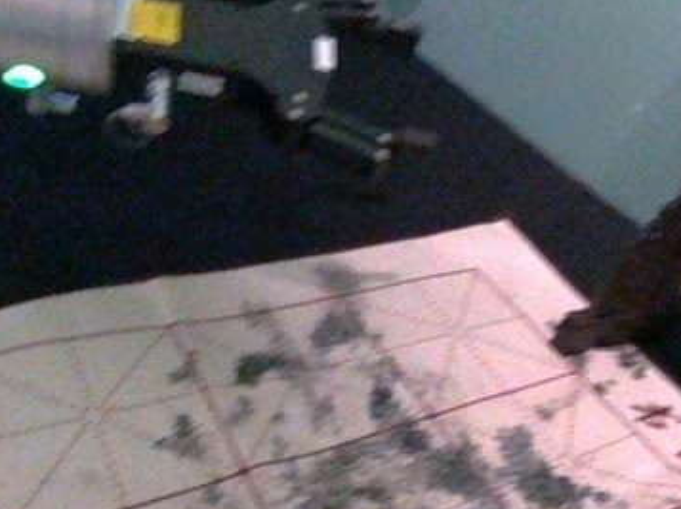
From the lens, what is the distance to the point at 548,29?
24.54 inches

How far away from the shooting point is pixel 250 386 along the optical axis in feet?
1.198

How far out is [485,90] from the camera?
69.9cm

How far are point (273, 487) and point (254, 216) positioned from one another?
212 millimetres

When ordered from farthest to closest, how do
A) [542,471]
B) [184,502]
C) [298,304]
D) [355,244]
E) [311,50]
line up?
1. [355,244]
2. [298,304]
3. [311,50]
4. [542,471]
5. [184,502]

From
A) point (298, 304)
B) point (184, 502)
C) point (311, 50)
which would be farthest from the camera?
point (298, 304)

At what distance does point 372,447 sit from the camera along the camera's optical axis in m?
0.344

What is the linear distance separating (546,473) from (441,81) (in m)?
0.466

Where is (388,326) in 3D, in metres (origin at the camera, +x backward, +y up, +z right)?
(-0.419, -0.041, 0.027)

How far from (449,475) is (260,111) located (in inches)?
7.47

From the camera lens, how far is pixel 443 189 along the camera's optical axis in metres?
0.557

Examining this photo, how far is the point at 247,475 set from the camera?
319 mm

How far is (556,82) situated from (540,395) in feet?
1.062

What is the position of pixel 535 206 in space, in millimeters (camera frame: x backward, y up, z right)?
(-556, 36, 146)

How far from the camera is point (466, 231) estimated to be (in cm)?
51.2

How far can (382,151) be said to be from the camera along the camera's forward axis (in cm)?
35.0

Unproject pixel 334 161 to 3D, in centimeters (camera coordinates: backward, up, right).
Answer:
(-35.5, 4.3, -0.2)

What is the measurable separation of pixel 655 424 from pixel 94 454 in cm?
27.8

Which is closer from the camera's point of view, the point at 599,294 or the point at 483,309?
the point at 599,294

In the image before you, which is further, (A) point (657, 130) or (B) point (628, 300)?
(A) point (657, 130)

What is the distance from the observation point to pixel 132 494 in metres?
0.306

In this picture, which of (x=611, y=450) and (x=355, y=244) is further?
(x=355, y=244)
